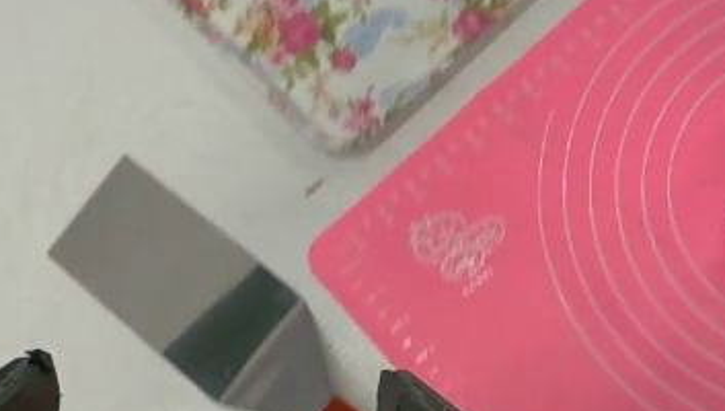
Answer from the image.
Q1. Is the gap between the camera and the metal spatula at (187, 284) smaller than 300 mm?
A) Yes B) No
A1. B) No

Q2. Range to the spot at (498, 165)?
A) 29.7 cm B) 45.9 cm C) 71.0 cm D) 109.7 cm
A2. B) 45.9 cm

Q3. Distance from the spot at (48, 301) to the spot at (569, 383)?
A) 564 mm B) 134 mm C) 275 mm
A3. C) 275 mm

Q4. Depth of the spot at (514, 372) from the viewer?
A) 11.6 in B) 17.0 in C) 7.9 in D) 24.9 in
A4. B) 17.0 in

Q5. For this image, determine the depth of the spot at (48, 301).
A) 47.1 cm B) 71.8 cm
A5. A) 47.1 cm

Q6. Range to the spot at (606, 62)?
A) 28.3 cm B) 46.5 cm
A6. B) 46.5 cm

